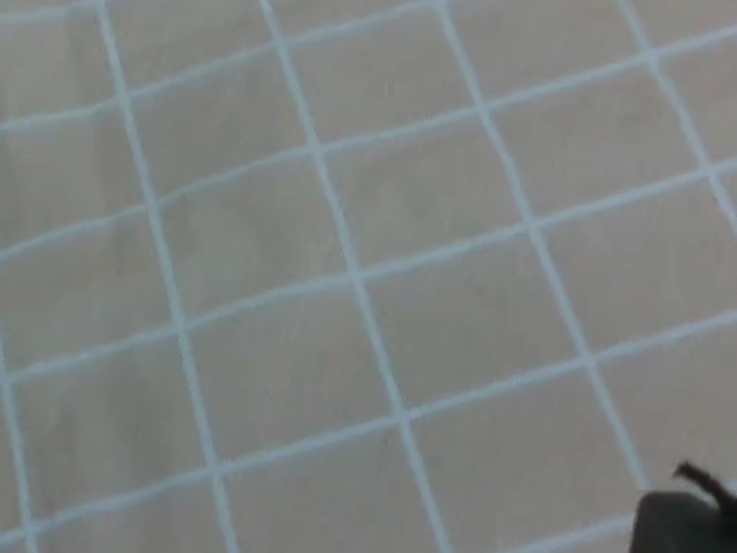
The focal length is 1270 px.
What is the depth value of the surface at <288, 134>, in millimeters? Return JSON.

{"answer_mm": 354}

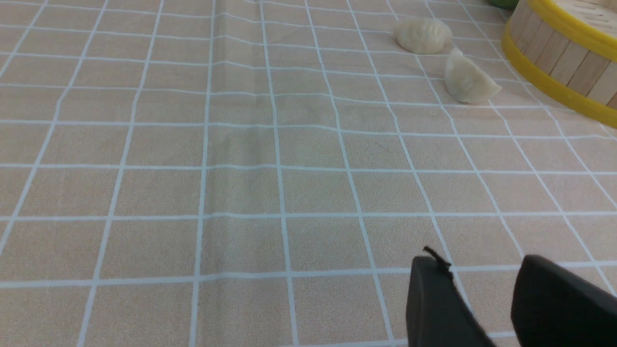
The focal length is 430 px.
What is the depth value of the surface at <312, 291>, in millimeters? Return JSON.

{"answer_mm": 226}

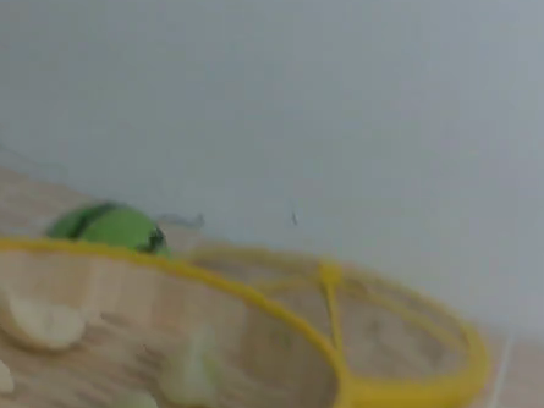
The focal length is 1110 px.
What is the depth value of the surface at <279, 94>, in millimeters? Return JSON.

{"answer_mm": 786}

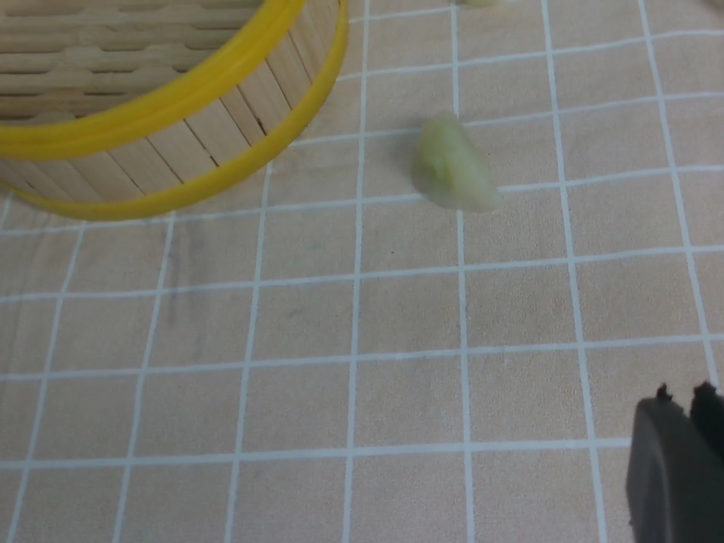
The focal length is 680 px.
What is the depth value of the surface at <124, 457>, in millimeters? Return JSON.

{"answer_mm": 303}

